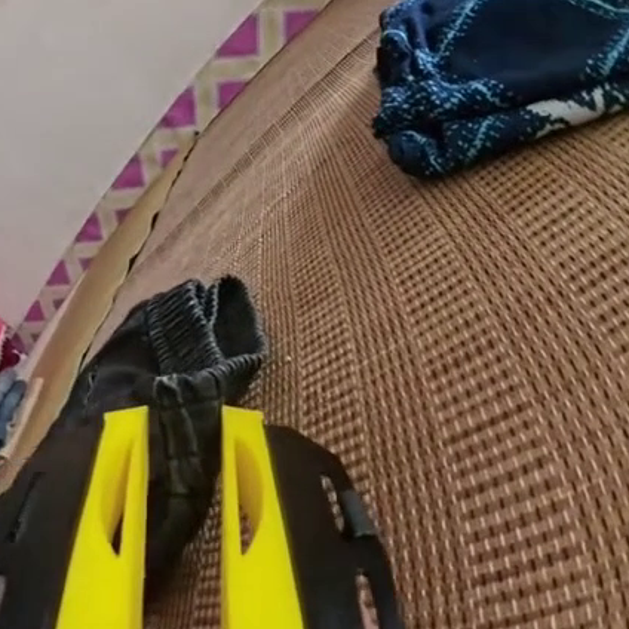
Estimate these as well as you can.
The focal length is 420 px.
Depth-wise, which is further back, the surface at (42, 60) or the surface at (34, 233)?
the surface at (34, 233)

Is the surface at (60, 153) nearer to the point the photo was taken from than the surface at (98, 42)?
no

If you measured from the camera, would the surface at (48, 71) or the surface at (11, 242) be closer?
the surface at (48, 71)

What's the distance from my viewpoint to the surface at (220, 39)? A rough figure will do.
1.8 meters

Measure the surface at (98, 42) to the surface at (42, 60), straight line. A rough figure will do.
0.3 meters

